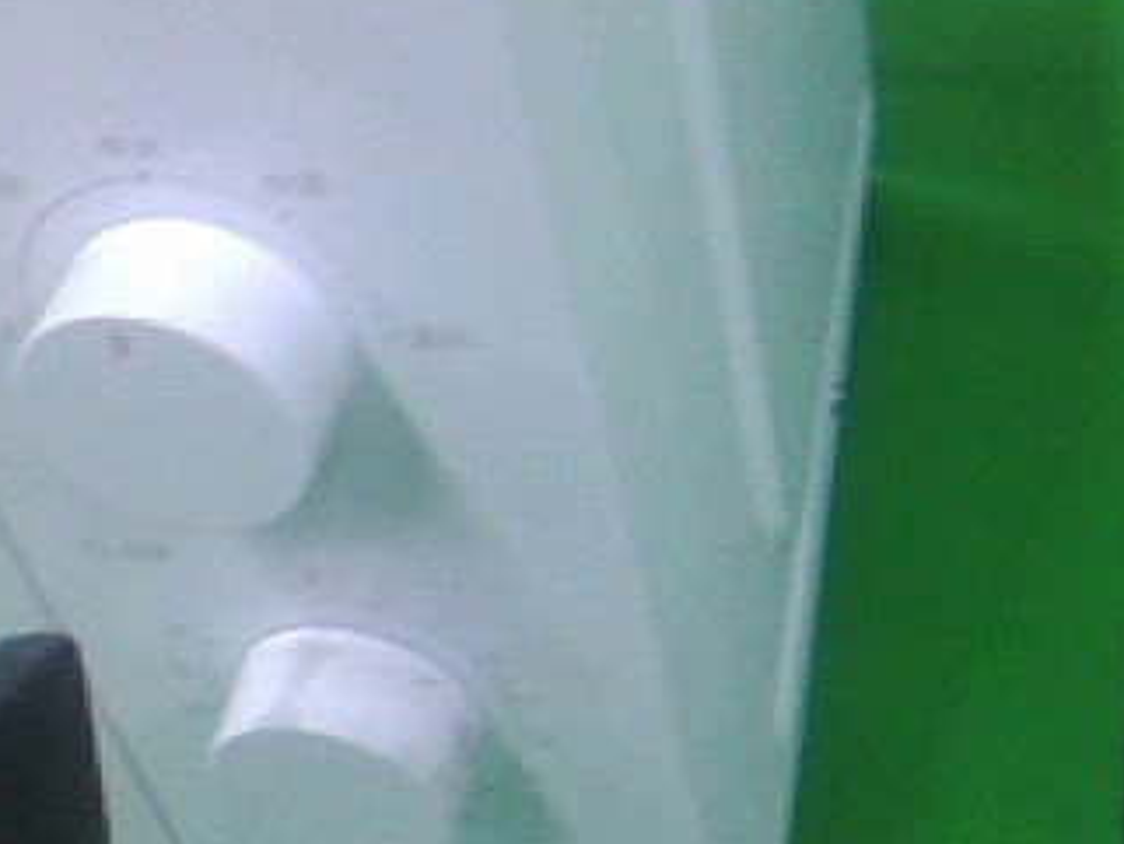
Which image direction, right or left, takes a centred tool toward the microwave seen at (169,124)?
Left.
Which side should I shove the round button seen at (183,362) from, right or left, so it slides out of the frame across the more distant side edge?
Left.
